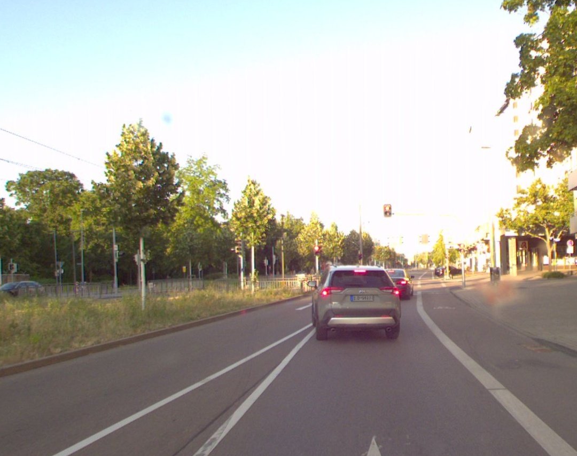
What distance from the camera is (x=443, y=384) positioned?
657 cm

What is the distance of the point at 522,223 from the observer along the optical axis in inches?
1877

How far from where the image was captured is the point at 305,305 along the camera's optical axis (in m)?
21.5

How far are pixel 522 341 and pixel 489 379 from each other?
418 centimetres

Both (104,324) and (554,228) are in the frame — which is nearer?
(104,324)

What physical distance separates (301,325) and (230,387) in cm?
775

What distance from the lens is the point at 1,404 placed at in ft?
21.6

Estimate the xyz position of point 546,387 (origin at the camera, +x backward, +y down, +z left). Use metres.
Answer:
(-6.11, 2.03, -3.33)

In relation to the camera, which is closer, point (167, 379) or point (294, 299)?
point (167, 379)

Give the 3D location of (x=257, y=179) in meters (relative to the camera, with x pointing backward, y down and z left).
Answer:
(-27.78, -2.44, 1.38)

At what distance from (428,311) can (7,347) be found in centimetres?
1258

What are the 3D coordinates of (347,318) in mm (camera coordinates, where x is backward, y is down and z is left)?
(-10372, 1820, -1262)

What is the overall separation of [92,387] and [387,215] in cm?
3063

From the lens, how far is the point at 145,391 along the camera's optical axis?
22.9 ft

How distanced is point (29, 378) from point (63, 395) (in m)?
1.61

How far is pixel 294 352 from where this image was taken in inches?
382

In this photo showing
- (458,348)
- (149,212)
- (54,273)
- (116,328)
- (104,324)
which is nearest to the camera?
(458,348)

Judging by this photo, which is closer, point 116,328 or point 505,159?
point 116,328

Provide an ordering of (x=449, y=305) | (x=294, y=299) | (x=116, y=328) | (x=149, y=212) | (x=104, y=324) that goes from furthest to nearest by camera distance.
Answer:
(x=294, y=299), (x=449, y=305), (x=149, y=212), (x=104, y=324), (x=116, y=328)

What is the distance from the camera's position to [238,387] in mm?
6898

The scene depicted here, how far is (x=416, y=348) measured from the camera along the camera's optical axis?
9778mm

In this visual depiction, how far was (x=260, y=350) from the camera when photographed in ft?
33.1

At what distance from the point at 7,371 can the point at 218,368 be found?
10.1 ft
